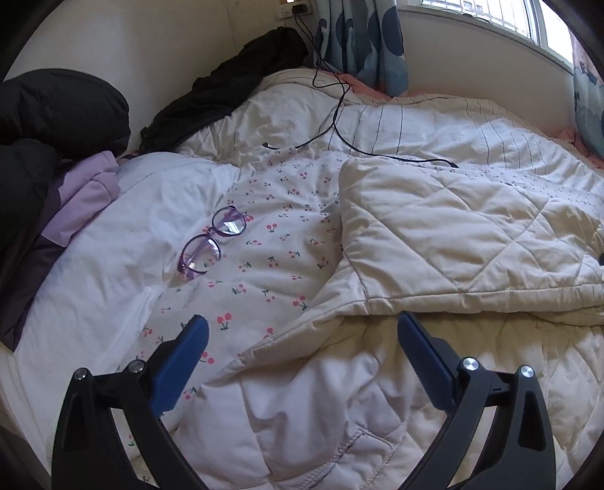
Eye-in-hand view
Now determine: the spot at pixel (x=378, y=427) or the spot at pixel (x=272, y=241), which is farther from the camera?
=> the spot at pixel (x=272, y=241)
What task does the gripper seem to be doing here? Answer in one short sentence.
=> It seems to be handling or folding the cream quilted garment on the bed.
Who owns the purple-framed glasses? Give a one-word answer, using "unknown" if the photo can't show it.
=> Unknown
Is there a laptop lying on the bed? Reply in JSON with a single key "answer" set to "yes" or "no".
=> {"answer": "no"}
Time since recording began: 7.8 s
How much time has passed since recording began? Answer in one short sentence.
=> 7.8 s have passed since recording began.
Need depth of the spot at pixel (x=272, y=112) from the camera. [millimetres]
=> about 489 mm
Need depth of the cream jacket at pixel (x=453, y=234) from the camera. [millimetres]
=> about 170 mm
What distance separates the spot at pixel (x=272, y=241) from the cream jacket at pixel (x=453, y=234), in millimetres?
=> about 200 mm
